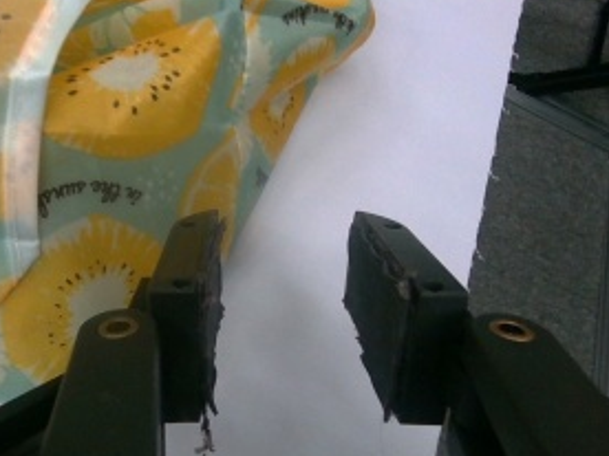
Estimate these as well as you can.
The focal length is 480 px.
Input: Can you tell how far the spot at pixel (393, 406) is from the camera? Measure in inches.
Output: 3.3
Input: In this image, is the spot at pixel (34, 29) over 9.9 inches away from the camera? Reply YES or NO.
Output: NO.
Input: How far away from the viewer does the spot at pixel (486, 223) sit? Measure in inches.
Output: 40.1
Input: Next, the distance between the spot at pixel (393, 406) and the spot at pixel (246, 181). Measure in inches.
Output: 3.4
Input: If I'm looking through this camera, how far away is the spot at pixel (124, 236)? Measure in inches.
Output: 4.8
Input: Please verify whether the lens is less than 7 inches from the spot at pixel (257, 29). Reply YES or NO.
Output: YES.
